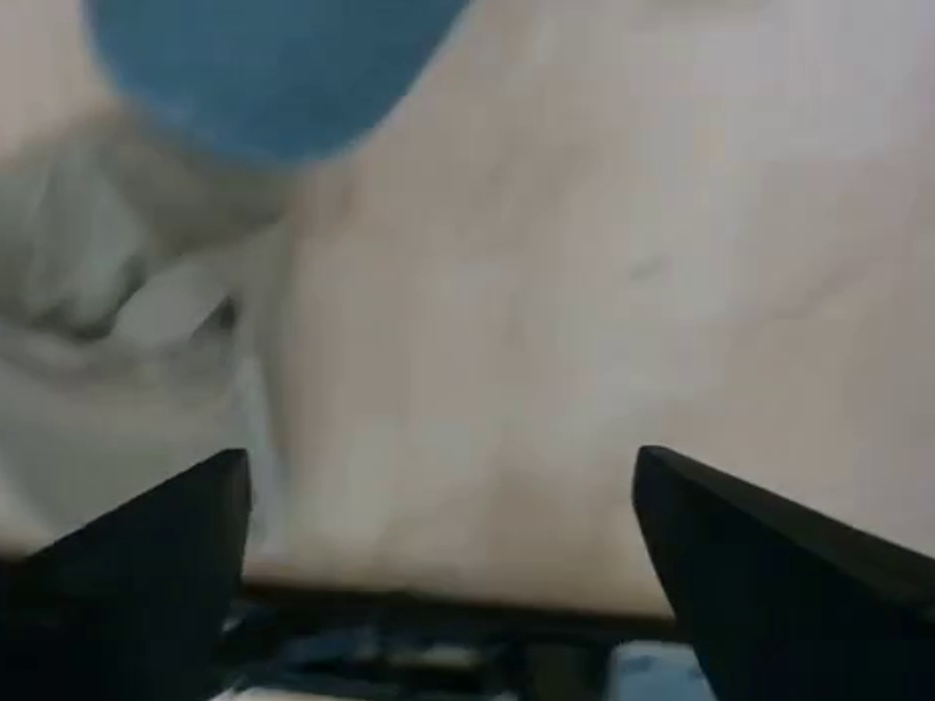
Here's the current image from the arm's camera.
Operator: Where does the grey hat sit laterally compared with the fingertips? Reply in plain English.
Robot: About 50 millimetres left.
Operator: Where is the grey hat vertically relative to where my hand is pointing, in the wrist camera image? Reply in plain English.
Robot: That's 71 millimetres up, gripper frame.
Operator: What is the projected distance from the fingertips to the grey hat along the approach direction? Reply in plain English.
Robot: Roughly 157 millimetres.
